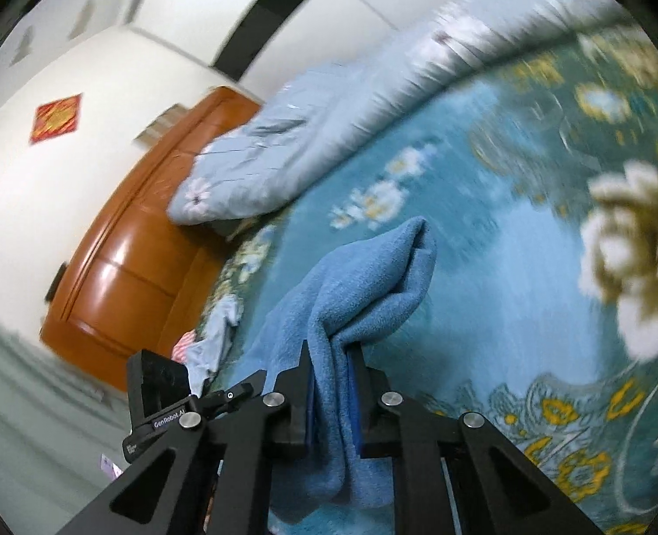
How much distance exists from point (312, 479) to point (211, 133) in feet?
5.064

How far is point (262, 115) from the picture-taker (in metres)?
1.030

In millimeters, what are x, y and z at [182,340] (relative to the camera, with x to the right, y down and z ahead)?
(-540, 265, 858)

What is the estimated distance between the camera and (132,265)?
834 millimetres

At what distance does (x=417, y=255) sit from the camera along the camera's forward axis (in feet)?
0.396

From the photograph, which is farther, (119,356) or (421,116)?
(119,356)

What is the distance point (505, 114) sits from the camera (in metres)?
0.262

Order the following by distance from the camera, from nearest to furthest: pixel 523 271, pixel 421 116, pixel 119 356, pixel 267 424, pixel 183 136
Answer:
pixel 267 424
pixel 523 271
pixel 421 116
pixel 119 356
pixel 183 136

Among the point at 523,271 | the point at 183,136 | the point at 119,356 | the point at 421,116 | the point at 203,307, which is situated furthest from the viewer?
the point at 183,136

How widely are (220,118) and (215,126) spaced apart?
9.3cm

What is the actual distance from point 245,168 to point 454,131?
2.333 ft

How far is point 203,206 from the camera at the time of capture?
2.794 ft

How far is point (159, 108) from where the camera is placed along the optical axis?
1198 millimetres

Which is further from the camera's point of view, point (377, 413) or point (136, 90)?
point (136, 90)

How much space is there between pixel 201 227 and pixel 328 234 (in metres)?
0.804

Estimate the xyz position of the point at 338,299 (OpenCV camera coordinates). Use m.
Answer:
(0.004, 0.013, 0.114)

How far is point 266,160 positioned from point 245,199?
156 millimetres

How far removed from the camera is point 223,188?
2.732 ft

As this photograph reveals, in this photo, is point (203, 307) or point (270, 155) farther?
point (203, 307)

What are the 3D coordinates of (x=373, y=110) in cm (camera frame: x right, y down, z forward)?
(9.6, -33.6, 49.8)

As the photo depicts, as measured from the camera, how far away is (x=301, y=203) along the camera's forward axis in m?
0.696

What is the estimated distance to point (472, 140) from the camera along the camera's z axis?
0.973 ft
